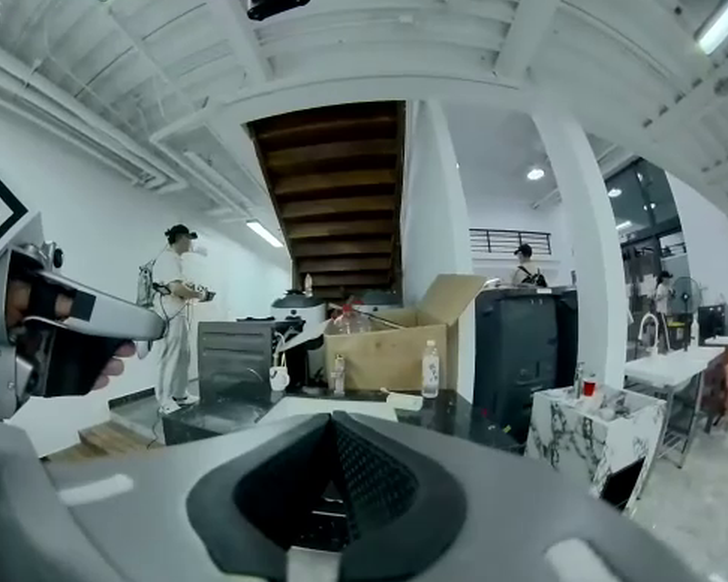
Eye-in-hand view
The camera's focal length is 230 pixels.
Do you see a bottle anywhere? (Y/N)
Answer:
Y.
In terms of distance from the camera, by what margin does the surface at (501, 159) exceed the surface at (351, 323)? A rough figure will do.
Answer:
7 ft behind.
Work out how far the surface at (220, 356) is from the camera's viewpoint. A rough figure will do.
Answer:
About 4 ft from the camera.
